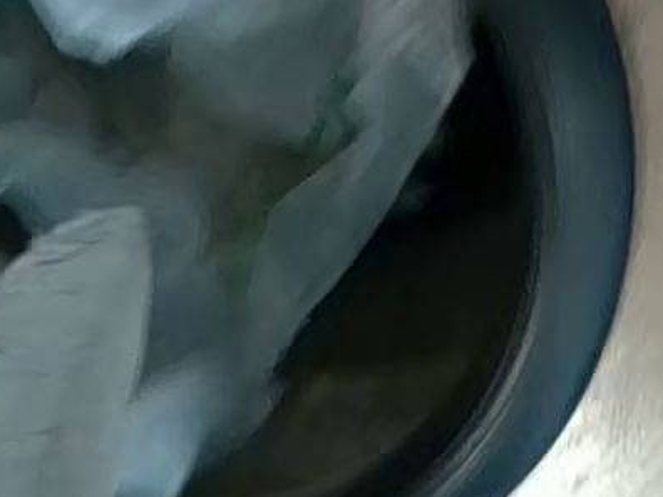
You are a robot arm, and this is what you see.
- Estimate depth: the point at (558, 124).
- 20.4 cm
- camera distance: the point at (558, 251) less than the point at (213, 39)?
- yep
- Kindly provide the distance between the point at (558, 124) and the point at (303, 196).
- 11.6 cm
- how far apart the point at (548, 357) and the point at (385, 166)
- 10.4 cm
